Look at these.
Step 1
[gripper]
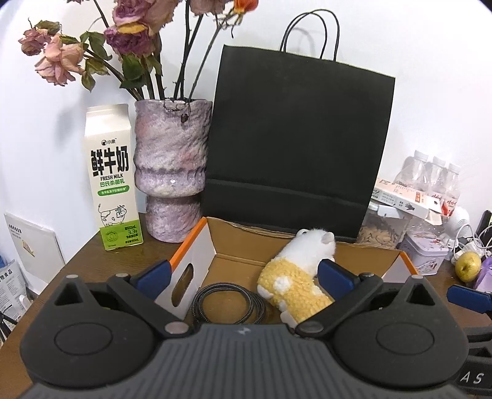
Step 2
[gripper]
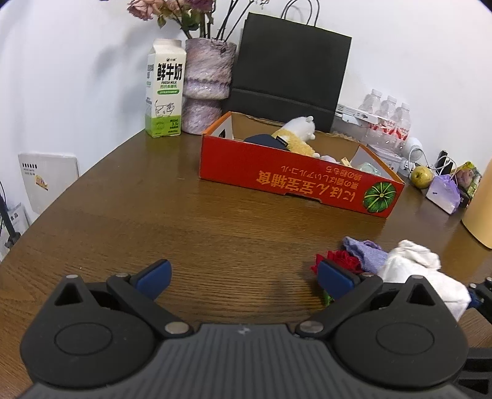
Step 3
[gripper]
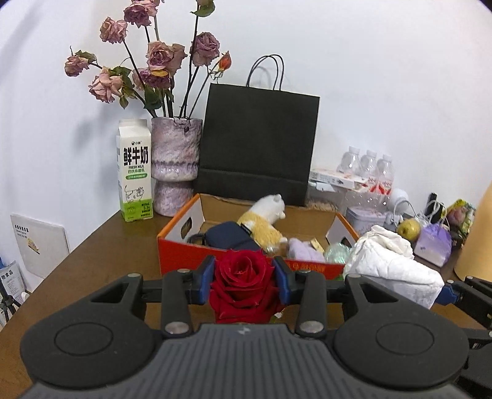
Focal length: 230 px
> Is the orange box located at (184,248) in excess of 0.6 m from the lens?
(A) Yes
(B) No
B
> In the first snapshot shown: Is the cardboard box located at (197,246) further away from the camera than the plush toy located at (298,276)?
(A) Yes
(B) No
A
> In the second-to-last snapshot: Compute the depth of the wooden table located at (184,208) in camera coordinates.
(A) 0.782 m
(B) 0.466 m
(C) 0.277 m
C
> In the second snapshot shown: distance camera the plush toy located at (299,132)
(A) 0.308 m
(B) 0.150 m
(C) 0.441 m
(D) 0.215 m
C
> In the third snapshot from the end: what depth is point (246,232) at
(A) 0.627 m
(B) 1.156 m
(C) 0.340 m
C
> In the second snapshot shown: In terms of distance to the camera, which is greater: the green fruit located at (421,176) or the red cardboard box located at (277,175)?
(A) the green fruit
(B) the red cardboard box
A
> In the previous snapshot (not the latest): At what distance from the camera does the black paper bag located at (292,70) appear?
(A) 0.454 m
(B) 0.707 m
A
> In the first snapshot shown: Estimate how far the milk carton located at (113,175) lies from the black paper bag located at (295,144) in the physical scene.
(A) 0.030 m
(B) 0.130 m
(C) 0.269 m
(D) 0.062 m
C
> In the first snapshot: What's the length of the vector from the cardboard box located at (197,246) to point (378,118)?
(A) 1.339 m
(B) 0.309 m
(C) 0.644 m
B
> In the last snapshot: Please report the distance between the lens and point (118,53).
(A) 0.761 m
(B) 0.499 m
B
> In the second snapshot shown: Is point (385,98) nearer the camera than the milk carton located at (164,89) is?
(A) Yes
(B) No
B
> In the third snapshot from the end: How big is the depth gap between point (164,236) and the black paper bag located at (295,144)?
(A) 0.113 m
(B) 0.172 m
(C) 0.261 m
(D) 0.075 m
D
